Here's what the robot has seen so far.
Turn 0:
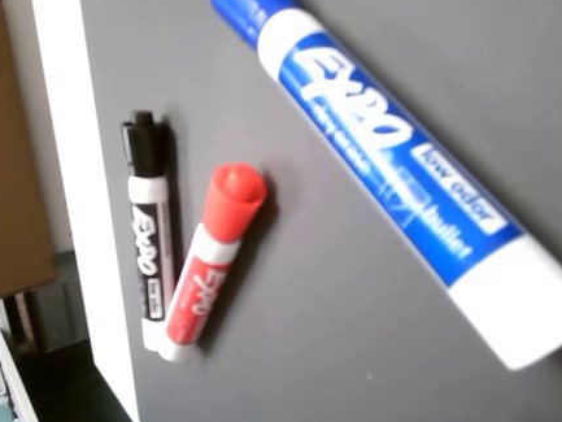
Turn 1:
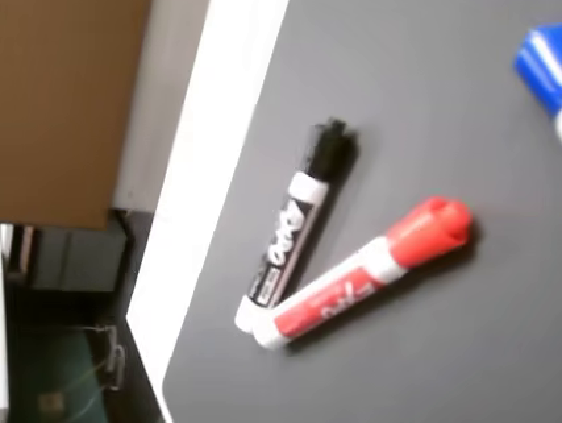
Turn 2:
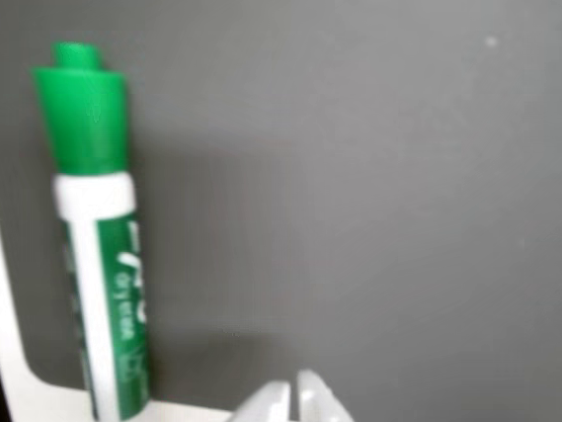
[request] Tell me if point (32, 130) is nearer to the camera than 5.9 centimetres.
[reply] No
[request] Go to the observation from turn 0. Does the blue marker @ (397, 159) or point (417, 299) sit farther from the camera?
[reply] Point (417, 299)
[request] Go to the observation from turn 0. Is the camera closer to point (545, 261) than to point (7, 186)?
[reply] Yes
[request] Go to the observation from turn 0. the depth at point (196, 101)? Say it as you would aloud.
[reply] Eighteen centimetres
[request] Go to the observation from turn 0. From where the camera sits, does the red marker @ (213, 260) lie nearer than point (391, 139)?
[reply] No
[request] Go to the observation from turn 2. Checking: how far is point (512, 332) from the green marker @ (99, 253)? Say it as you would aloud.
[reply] Eleven centimetres
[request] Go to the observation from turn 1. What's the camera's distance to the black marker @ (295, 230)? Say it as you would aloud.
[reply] Twenty-three centimetres
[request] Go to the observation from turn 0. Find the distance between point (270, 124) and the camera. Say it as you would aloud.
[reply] Fifteen centimetres
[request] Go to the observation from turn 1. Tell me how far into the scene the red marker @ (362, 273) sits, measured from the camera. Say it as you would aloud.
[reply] Nineteen centimetres
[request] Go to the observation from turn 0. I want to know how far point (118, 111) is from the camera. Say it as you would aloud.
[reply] Twenty-five centimetres
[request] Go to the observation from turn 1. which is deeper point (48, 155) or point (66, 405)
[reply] Point (66, 405)
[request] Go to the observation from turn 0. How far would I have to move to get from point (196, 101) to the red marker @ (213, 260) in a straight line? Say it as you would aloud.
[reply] Six centimetres
